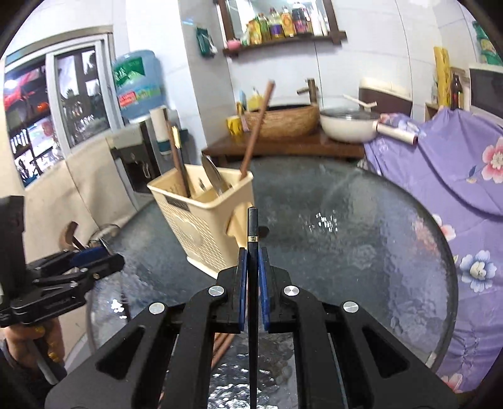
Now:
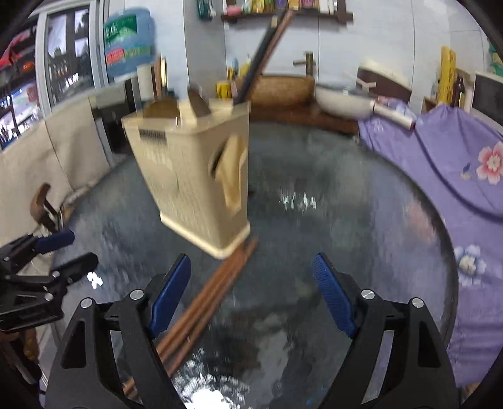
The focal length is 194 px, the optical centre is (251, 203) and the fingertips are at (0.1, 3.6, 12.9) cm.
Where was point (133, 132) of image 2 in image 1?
[159, 195]
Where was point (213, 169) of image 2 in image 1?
[228, 227]
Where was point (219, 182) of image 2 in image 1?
[233, 235]
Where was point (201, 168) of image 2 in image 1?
[218, 229]
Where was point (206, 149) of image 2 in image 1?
[221, 216]
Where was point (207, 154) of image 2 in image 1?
[222, 220]
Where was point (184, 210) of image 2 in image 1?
[208, 256]
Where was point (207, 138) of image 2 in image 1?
[220, 208]
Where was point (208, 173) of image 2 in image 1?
[224, 232]
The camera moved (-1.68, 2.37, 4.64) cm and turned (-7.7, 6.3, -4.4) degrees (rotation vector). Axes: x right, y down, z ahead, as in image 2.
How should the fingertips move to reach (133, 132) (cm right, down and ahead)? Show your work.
Match in image 1: (159, 195)
Lens distortion: too large to triangulate
Depth ~ 16.8 cm
Right of the camera ~ -12.4 cm
Down from the camera ~ -7.4 cm
From the fingertips = (right, down, depth) - fingertips = (-12.4, -7.4, 16.8) - (0.1, 3.6, 12.9) = (-12.5, -11.0, 3.9) cm
Between the fingers? no
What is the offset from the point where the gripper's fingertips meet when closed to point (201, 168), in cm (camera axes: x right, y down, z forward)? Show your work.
Match in image 1: (218, 229)
Lens distortion: small
Corrected for the turn = (218, 229) rotated by (7.7, -6.3, 4.4) degrees = (195, 200)
Disparity in y = 200 - 168 = 32 px
Pixels from centre = 200 - 203 = -3 px
Depth = (focal length * move down - pixels from centre * move ahead) / disparity = (194 * 2.37 - (-3) * 4.64) / 32 = (459.78 - (-13.92)) / 32 = 473.7 / 32 = 14.8 cm
Right of the camera ~ -4.0 cm
Down from the camera ~ -2.8 cm
From the fingertips = (right, down, depth) - fingertips = (-4.0, -2.8, 14.8) - (0.1, 3.6, 12.9) = (-4.1, -6.4, 1.9) cm
Between the fingers? no
